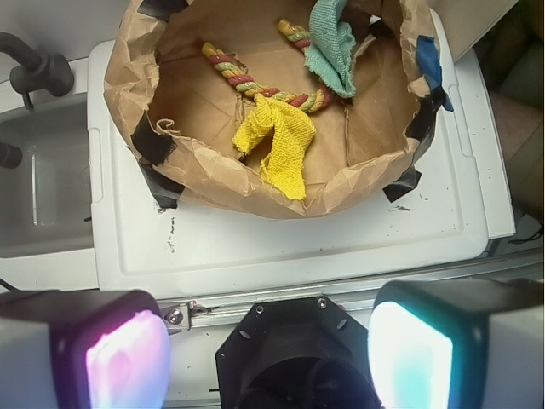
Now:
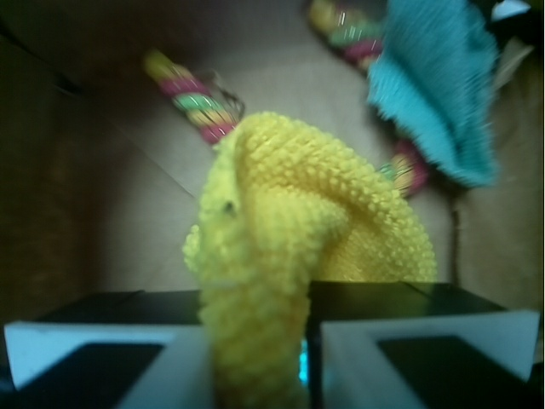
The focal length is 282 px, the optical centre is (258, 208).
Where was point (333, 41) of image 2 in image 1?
[290, 39]
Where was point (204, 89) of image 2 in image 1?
[231, 60]
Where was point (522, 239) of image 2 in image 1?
[380, 128]
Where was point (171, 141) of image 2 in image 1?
[211, 87]
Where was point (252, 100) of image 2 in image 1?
[251, 67]
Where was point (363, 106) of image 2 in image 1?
[304, 70]
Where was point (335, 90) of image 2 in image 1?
[291, 62]
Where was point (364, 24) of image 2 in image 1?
[303, 31]
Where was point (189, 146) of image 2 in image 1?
[221, 89]
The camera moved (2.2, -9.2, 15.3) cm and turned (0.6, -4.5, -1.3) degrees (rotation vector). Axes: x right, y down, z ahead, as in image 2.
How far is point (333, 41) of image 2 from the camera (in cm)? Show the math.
In image 1: (290, 39)
Lens distortion: too large to triangulate
Estimated depth: about 13.6 cm
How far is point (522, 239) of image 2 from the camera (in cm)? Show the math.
In image 1: (380, 128)
Lens distortion: too large to triangulate
Estimated depth: about 12.5 cm
